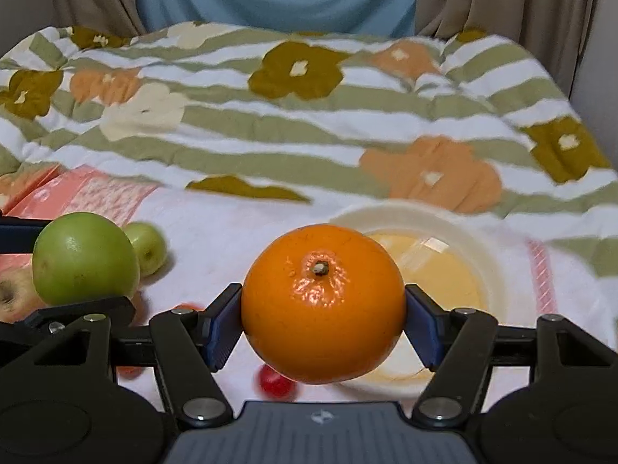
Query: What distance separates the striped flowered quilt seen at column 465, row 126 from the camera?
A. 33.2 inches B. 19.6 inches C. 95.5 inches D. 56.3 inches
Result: A
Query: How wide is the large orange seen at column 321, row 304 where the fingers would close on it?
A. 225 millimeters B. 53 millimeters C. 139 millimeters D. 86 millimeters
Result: B
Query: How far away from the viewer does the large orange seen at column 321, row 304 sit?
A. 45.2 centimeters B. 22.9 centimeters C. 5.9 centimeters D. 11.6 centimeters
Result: D
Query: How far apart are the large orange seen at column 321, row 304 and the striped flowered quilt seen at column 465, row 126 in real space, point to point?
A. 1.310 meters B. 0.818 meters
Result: B
